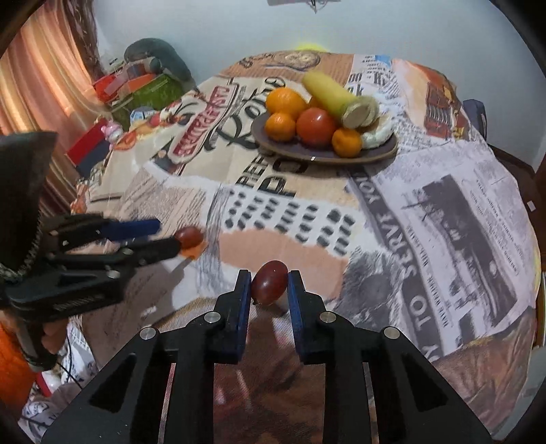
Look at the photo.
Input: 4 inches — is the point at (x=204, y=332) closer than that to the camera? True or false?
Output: True
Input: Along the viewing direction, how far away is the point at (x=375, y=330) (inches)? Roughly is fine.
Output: Around 5 inches
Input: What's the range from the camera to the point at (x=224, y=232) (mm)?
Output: Around 193 millimetres
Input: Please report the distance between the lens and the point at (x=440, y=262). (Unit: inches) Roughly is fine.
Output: Around 5 inches
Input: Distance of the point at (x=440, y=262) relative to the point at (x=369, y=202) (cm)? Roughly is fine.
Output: Around 9 centimetres
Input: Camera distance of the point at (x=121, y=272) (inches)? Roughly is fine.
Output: Around 4 inches
